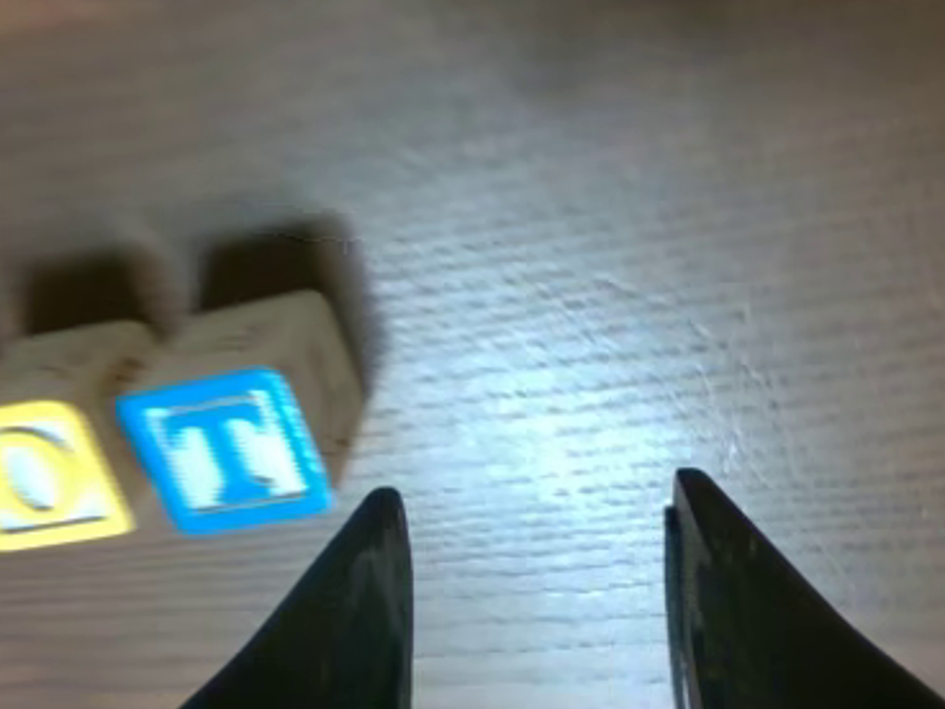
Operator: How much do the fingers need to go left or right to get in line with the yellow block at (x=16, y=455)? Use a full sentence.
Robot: Lining my fingers up with the yellow block at (x=16, y=455) takes a sideways move of 8.8 cm left.
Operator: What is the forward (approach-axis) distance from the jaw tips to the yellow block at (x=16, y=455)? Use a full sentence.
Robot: Counting only the direction the gripper points, the yellow block at (x=16, y=455) is ahead of the jaw tips by 4.4 cm.
